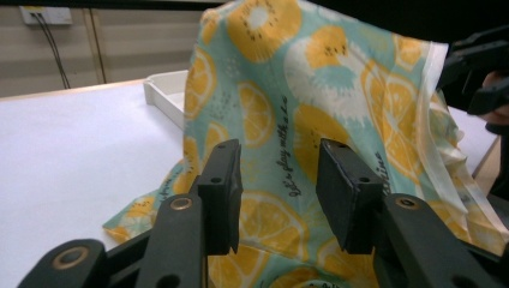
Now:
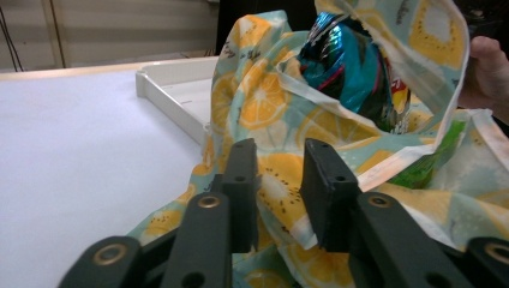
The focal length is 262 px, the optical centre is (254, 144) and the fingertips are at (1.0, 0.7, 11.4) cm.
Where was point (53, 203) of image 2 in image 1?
[55, 193]
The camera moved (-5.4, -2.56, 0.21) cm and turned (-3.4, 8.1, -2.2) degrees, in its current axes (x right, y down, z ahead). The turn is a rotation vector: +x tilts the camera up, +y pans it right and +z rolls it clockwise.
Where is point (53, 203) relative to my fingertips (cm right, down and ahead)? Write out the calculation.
Match in image 1: (55, 193)
Lens distortion: small
Without the rotation = (55, 193) rotated by (3.4, -8.1, 2.2) degrees = (-10, 173)
Shift in x = -10 - 53 = -63 px
Pixels from centre = -10 - 254 = -264 px
Depth = (focal length * move right - pixels from centre * move ahead) / shift = (262 * (-5.4) - (-264) * 0.21) / (-63) = (-1414.8 - (-55.44)) / (-63) = -1359.36 / (-63) = 21.6 cm
Right of the camera ~ -16.9 cm
Down from the camera ~ 4.9 cm
From the fingertips = (right, down, depth) - fingertips = (-16.9, 4.9, 21.6) - (1.0, 0.7, 11.4) = (-17.9, 4.2, 10.2) cm
Between the fingers? no
